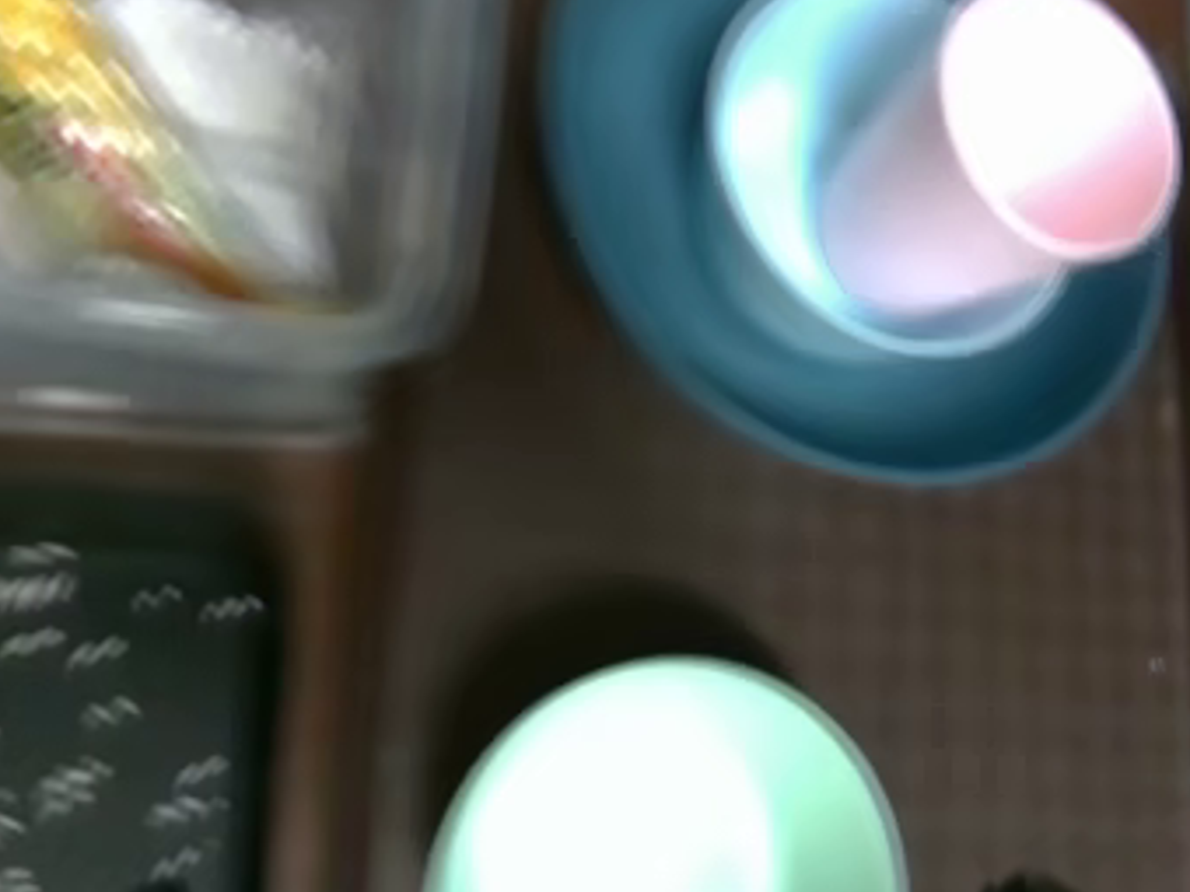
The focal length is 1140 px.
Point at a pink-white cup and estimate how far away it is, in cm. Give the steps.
Pixel: (1009, 131)
Edge pixels: (823, 194), (1161, 81)
Size in the image = sqrt((1161 - 823)**2 + (194 - 81)**2) = 356 px
Physical size ~ 9.3 cm
Distance = focal length * physical size / size in the image = 1140 * 9.3 / 356 = 29.8 cm
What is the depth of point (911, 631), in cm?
35.6
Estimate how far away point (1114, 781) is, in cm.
36.8
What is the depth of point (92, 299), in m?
0.21
